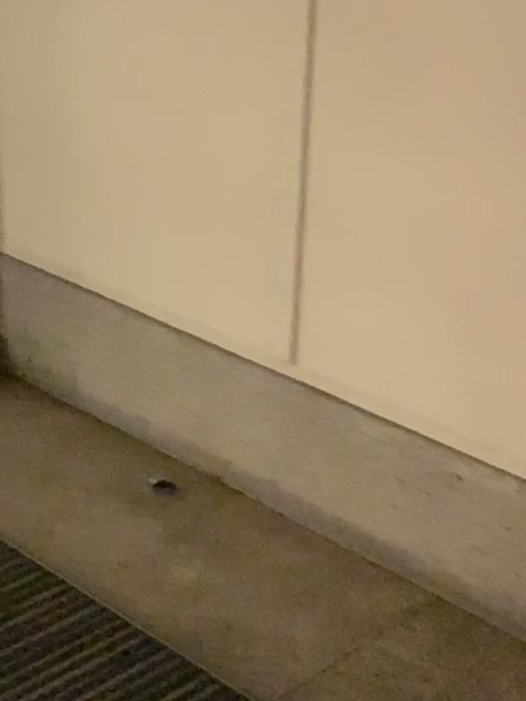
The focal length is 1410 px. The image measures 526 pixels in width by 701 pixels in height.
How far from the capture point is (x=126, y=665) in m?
2.37

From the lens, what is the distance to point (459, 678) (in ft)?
7.73

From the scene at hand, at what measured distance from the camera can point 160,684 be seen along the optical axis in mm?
2328

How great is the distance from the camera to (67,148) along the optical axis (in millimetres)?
3036

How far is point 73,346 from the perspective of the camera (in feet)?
10.5

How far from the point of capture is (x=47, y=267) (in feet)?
10.5

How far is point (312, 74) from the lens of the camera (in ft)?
8.18

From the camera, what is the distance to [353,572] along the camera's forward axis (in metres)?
2.64

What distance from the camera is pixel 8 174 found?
10.5 ft

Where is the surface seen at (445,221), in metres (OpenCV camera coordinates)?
(0.30, -0.22, 2.37)

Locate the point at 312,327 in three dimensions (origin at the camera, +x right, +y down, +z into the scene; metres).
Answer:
(0.09, -0.04, 2.67)
